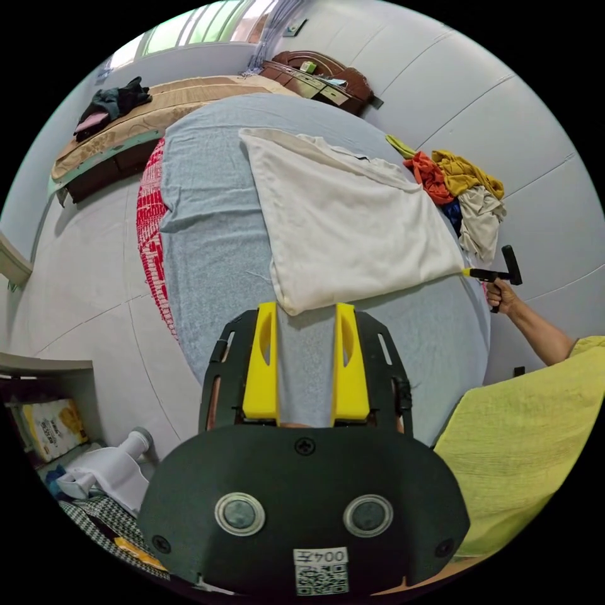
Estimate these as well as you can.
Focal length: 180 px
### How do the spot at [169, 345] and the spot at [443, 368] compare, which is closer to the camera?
The spot at [169, 345]

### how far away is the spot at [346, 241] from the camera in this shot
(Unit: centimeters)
34.1 cm

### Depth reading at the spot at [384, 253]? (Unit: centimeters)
38.4 cm

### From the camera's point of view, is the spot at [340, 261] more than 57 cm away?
No

